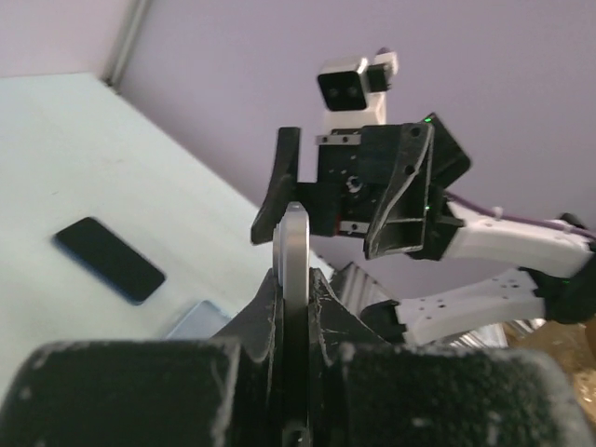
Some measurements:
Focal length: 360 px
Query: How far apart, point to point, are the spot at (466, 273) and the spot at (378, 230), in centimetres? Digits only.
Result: 69
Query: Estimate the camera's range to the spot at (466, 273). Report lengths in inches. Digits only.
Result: 33
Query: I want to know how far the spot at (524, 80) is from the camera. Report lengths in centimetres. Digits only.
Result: 65
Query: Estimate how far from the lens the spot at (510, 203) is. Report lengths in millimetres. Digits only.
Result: 752
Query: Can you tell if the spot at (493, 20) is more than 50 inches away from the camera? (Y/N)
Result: N
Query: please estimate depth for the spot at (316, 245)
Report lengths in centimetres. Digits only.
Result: 90
